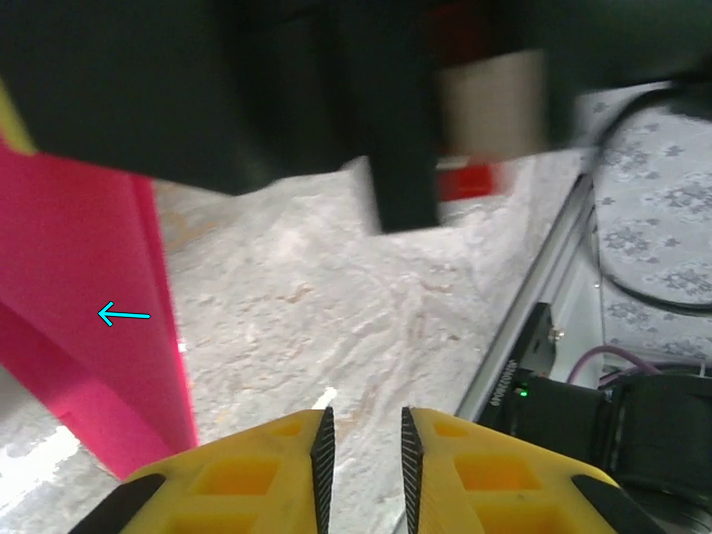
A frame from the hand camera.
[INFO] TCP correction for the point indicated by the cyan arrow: left 6.8 cm / up 1.4 cm
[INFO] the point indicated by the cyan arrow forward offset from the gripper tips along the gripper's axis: 2.5 cm
